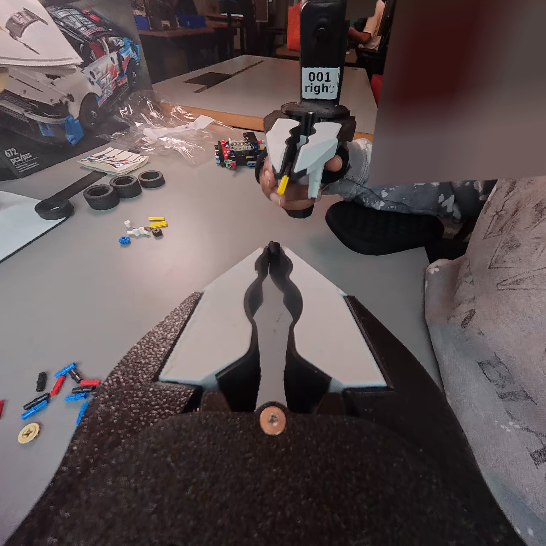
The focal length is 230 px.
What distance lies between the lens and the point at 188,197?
16.05 inches

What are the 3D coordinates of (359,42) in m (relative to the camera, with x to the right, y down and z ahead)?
(1.011, -2.708, 2.692)

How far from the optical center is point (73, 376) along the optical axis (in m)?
0.20

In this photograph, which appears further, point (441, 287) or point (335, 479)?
point (441, 287)

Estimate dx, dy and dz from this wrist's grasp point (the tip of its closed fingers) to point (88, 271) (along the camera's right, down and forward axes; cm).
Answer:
(-23.0, 1.3, 13.3)

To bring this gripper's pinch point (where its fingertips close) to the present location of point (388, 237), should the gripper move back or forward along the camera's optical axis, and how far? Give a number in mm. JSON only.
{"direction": "forward", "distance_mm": 184}

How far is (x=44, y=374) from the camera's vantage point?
203mm

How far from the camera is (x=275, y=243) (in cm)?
14.0

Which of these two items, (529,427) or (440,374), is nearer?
(529,427)

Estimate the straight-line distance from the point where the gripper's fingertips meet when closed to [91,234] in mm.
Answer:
318

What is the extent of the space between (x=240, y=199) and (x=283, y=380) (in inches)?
12.37

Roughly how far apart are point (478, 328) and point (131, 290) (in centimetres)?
35.2

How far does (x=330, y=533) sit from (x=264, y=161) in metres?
0.25

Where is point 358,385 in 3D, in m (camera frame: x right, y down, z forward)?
(0.024, 0.031, 0.063)

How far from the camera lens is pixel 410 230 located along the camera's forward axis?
350 millimetres

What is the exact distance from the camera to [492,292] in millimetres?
194

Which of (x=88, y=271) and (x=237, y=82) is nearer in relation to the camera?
(x=88, y=271)

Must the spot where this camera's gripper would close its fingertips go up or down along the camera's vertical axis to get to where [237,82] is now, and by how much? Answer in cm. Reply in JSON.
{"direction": "up", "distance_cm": 71.1}

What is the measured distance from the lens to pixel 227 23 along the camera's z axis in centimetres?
319.1

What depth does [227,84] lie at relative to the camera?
85.2cm

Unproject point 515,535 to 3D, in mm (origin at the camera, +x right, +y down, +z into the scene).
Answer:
(43, 46, 41)

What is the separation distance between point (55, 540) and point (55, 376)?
0.762 ft

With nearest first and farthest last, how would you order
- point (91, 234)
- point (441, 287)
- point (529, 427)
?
point (529, 427) < point (441, 287) < point (91, 234)

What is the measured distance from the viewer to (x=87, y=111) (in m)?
0.47

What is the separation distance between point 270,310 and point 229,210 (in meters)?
0.21

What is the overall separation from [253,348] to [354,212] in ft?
1.15

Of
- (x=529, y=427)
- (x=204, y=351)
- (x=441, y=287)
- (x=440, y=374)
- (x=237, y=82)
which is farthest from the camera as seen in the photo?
(x=237, y=82)
